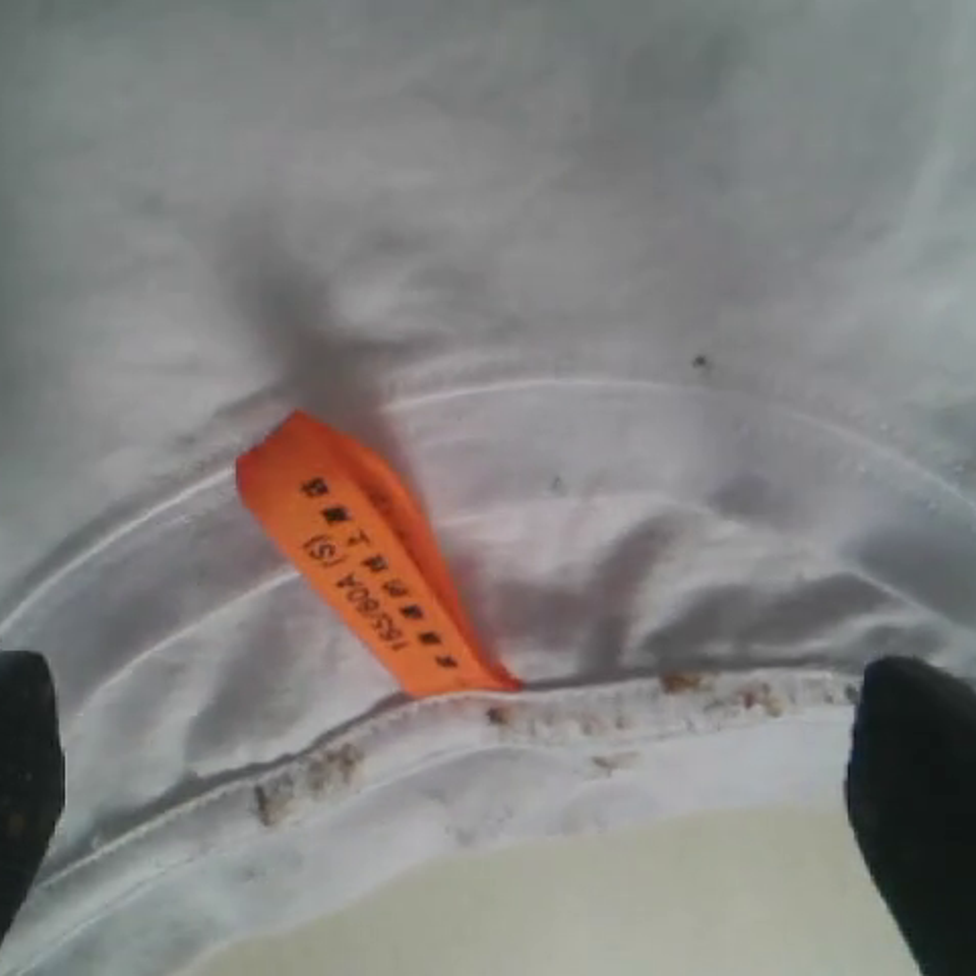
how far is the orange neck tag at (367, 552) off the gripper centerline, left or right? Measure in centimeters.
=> Just about 1.0 centimeters to the left.
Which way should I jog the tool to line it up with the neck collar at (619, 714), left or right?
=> Hmm, right.
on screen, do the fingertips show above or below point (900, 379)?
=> The fingertips appear below point (900, 379) in the image.
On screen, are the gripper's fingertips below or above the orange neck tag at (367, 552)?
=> In the image, the gripper's fingertips are below the orange neck tag at (367, 552).
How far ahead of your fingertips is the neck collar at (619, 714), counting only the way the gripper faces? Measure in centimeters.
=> Roughly 1.8 centimeters.
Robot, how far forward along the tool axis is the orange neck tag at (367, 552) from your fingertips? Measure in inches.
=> About 0.5 inches along the axis.
